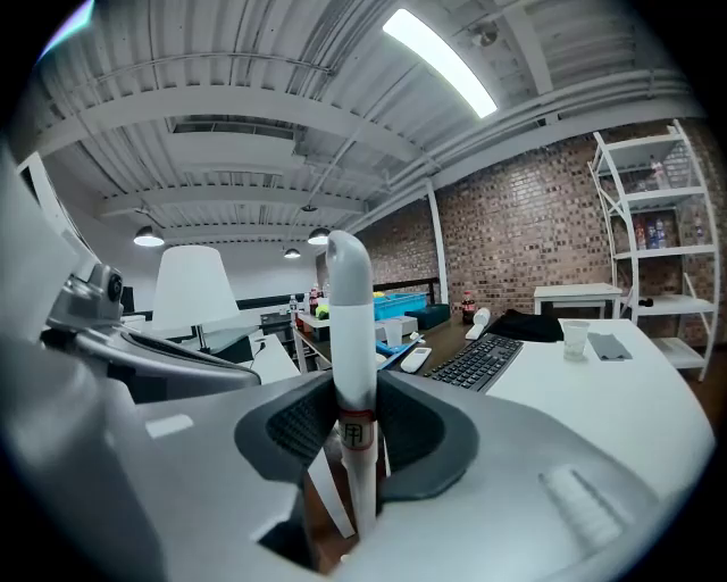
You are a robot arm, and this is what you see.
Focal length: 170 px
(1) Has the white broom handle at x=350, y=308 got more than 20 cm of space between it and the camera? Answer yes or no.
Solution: No
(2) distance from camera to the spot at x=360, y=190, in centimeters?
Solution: Approx. 316.8 cm
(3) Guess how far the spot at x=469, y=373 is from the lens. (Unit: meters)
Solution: Approx. 0.314 m
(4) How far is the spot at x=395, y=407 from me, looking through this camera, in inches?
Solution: Approx. 3.0 in
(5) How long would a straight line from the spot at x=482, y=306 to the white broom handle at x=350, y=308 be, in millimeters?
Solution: Approx. 2467 mm
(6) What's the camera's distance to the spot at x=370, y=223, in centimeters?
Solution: Approx. 362.1 cm
